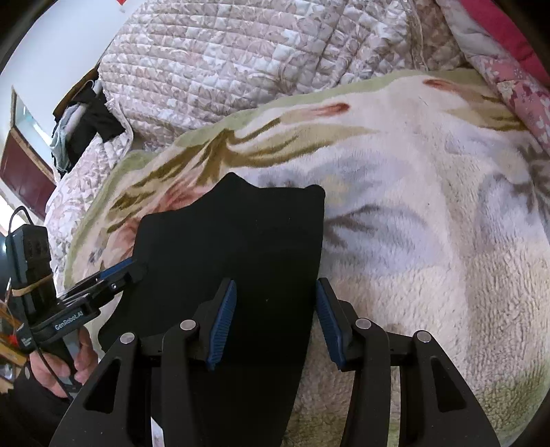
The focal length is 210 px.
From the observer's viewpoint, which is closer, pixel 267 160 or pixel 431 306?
pixel 431 306

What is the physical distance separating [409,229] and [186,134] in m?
0.470

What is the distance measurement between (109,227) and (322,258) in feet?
1.338

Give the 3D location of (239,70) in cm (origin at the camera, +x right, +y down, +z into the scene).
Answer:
(-6.9, -32.4, 33.5)

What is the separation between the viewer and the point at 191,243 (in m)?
0.177

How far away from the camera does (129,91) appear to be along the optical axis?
398mm

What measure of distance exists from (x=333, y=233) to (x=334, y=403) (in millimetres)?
110

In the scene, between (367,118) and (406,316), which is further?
(367,118)

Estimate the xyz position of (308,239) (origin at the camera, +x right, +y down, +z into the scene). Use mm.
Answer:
(23, 6, 140)

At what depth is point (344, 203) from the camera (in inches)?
6.13

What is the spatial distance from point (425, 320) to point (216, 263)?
14.7 cm

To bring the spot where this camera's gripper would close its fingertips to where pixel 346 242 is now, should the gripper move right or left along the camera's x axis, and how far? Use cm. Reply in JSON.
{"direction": "right", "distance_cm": 4.7}

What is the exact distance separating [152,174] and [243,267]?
35.4cm

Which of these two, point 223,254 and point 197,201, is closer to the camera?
point 223,254

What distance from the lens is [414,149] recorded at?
15.2cm

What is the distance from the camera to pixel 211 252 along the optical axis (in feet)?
0.539

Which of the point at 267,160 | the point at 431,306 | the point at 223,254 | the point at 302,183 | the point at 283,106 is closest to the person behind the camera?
the point at 431,306

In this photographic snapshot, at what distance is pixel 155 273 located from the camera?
0.574 feet

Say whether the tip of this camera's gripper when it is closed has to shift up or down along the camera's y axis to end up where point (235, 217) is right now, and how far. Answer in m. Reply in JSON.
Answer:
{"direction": "up", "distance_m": 0.047}

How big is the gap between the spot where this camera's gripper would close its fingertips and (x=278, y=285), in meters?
0.003

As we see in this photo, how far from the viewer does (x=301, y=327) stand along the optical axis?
0.367 feet

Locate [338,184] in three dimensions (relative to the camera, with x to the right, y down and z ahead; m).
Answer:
(0.054, -0.039, 0.169)

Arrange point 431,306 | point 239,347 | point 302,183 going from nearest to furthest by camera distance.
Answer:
point 431,306, point 239,347, point 302,183

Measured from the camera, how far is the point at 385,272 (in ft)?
0.360

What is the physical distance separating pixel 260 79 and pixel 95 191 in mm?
499

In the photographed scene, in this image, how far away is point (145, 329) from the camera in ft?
0.485

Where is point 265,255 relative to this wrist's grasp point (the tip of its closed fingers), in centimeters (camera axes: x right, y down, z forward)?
(-0.7, -2.0, 1.6)
